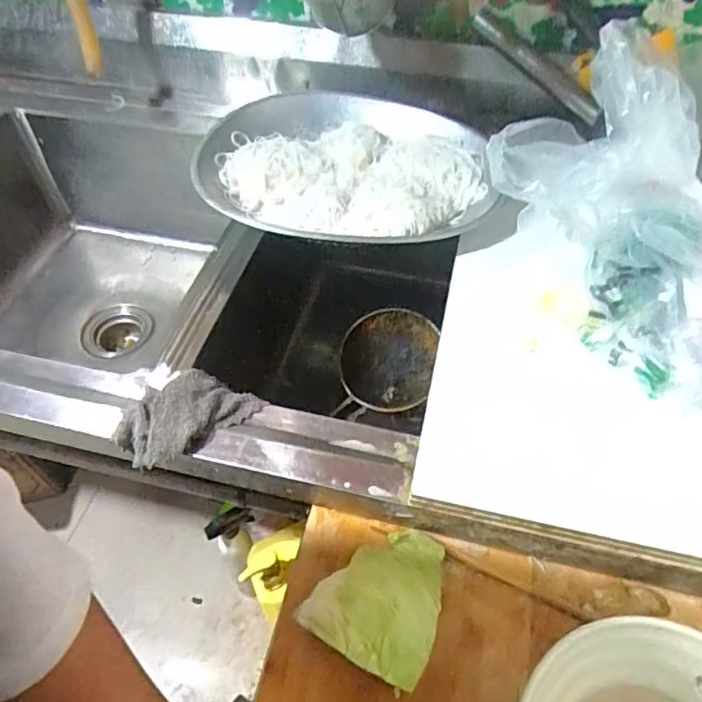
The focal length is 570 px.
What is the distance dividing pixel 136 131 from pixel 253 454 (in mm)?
637

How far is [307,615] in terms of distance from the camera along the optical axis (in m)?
0.454

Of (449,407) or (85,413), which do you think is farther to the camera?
(449,407)

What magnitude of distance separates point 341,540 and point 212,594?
792mm

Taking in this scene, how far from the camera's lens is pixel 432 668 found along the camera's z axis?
452mm

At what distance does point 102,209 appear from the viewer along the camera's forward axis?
105.2cm

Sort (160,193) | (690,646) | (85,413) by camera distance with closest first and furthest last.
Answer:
(690,646) < (85,413) < (160,193)

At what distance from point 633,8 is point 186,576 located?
125.5 cm

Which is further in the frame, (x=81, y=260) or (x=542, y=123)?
(x=81, y=260)

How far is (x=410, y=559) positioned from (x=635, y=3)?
0.722 metres

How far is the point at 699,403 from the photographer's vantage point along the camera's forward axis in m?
0.483

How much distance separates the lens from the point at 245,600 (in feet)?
3.863

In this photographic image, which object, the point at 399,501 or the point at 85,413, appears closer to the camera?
the point at 399,501

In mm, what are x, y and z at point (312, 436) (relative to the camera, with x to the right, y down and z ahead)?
(-36, 80, 537)

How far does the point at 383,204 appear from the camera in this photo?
0.646m

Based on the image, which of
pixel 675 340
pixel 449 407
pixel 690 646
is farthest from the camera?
pixel 449 407

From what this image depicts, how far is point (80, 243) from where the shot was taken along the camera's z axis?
105.1 centimetres

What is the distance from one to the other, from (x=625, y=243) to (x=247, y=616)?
40.50 inches

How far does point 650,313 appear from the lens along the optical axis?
1.650ft

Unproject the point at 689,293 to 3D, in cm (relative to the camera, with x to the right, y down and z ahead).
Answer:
(27.9, -4.7, 47.2)

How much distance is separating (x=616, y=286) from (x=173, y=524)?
42.28 inches

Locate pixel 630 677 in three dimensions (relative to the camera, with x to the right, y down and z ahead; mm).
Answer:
(203, 237, 415)

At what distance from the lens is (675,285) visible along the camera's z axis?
481mm
